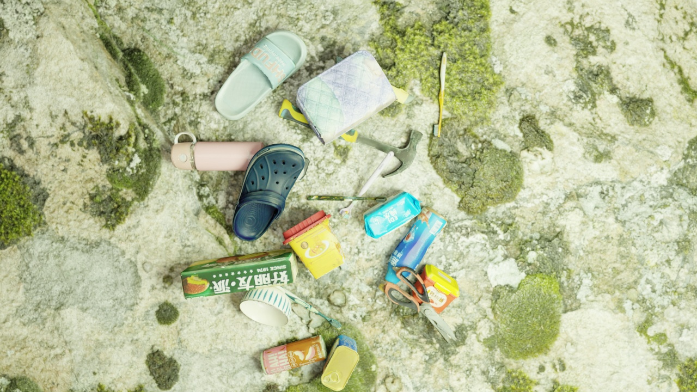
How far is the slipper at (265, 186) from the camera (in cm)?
107.7
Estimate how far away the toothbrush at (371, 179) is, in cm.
112.4
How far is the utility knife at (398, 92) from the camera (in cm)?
112.9
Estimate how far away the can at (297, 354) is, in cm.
115.6
